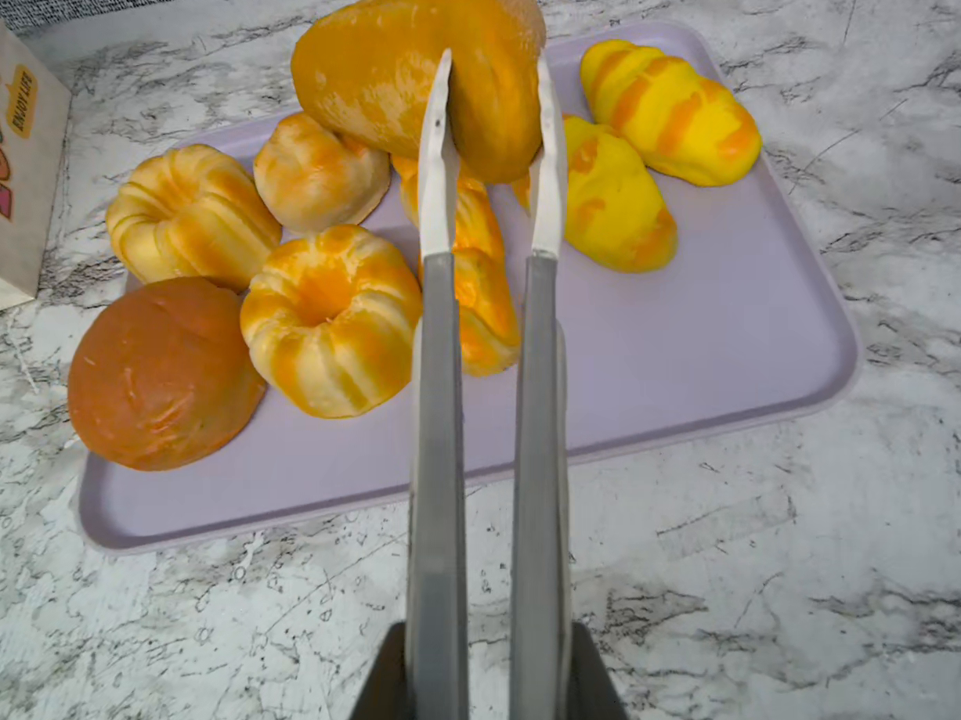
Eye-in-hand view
how far r the fingers from the long loaf at pixel <386, 67>
[centimetres] Don't use digits.
=> sixteen centimetres
sideways move needed to align with the lilac tray at pixel <703, 328>, in centimetres? Don't use digits.
=> right: eleven centimetres
How much approach distance remains between the fingertips and the lilac tray at pixel <703, 328>, in centimetres? Don't use digits.
=> eighteen centimetres
